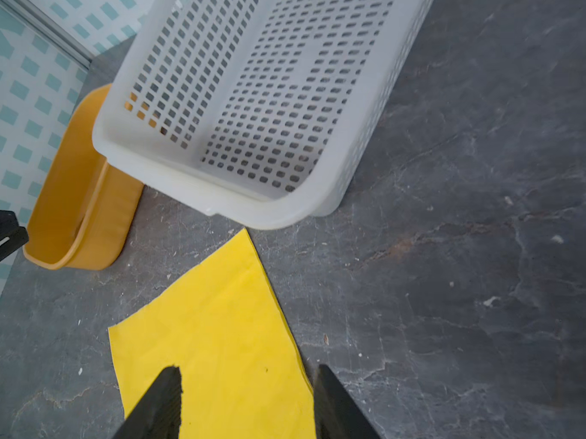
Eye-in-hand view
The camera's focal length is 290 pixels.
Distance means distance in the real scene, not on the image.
The vector from the spot at pixel <524, 135> to the spot at pixel <65, 276> has a length of 0.535 meters.
Of the spot at pixel <37, 426> and the spot at pixel <65, 276>, the camera is closer to the spot at pixel <37, 426>.
As the crow flies, the spot at pixel <37, 426> to the spot at pixel <168, 84> is 0.425 meters.
The distance from the camera to the spot at pixel <480, 304> is 0.190 meters.
The distance from the spot at pixel <222, 146> to the spot at pixel <480, 304> is 0.258 meters.
The spot at pixel <524, 135> is at a depth of 0.211 meters.
In this image, the depth of the spot at pixel <168, 84> is roughly 0.298 meters.
